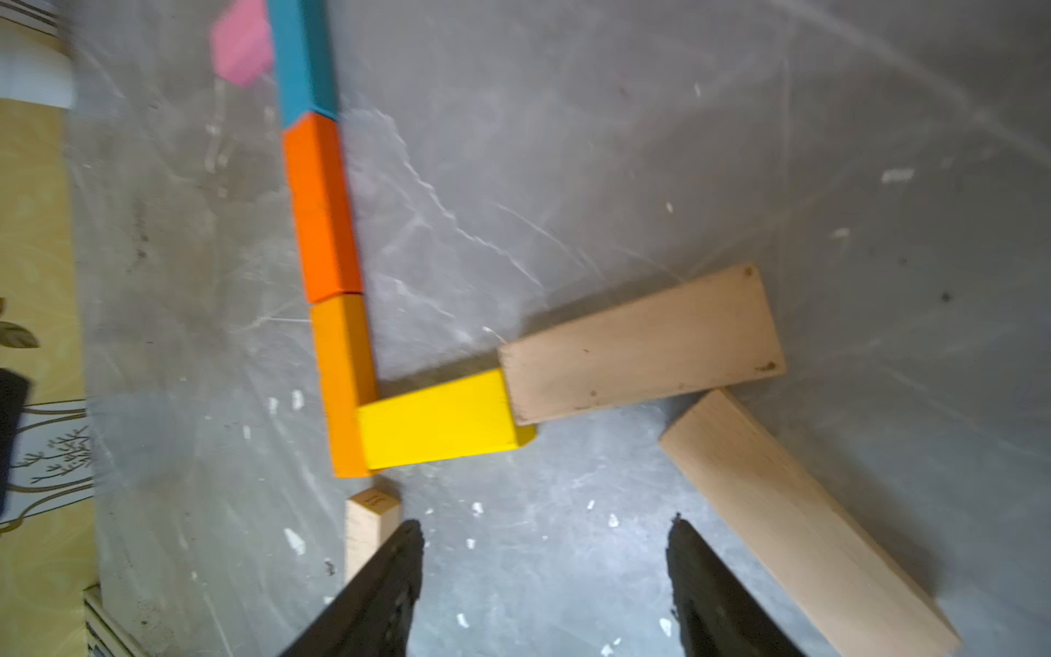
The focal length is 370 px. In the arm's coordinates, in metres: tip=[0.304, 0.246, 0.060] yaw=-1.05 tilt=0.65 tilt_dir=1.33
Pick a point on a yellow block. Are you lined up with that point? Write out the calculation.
Yellow block: at (450, 420)
Where the gripper would land if lowered straight down: (605, 470)
Offset right in the picture ~ -0.061 m
Offset up in the picture ~ 0.013 m
Picture right, in the arm's axes = (cos(yaw), sin(yaw)) = (cos(-1.05), sin(-1.05)) = (0.498, -0.867)
Picture up, in the arm's axes = (-sin(yaw), cos(yaw)) = (0.867, 0.498)
Move = offset right * picture right + offset up * picture up = -0.061 * (0.498, -0.867) + 0.013 * (0.867, 0.498) = (-0.019, 0.059) m
Target = tip + move = (0.304, 0.246) + (-0.019, 0.059) = (0.285, 0.305) m
Length of the move = sqrt((-0.019)**2 + 0.059**2) = 0.062 m
Lined up (within 0.02 m)? 0.062 >= 0.02, so no
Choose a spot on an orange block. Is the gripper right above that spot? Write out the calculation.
Orange block: at (312, 156)
Where the gripper would land if lowered straight down: (605, 470)
Offset right in the picture ~ -0.152 m
Offset up in the picture ~ 0.131 m
Picture right, in the arm's axes = (cos(yaw), sin(yaw)) = (cos(-1.05), sin(-1.05)) = (0.498, -0.867)
Picture up, in the arm's axes = (-sin(yaw), cos(yaw)) = (0.867, 0.498)
Move = offset right * picture right + offset up * picture up = -0.152 * (0.498, -0.867) + 0.131 * (0.867, 0.498) = (0.038, 0.197) m
Target = tip + move = (0.304, 0.246) + (0.038, 0.197) = (0.342, 0.443) m
Length of the move = sqrt(0.038**2 + 0.197**2) = 0.201 m
Lined up (within 0.02 m)? 0.201 >= 0.02, so no
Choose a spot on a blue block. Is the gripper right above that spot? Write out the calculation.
Blue block: at (297, 23)
Where the gripper would land if lowered straight down: (605, 470)
Offset right in the picture ~ -0.160 m
Offset up in the picture ~ 0.194 m
Picture right, in the arm's axes = (cos(yaw), sin(yaw)) = (cos(-1.05), sin(-1.05)) = (0.498, -0.867)
Picture up, in the arm's axes = (-sin(yaw), cos(yaw)) = (0.867, 0.498)
Move = offset right * picture right + offset up * picture up = -0.160 * (0.498, -0.867) + 0.194 * (0.867, 0.498) = (0.089, 0.235) m
Target = tip + move = (0.304, 0.246) + (0.089, 0.235) = (0.393, 0.481) m
Length of the move = sqrt(0.089**2 + 0.235**2) = 0.251 m
Lined up (within 0.02 m)? 0.251 >= 0.02, so no
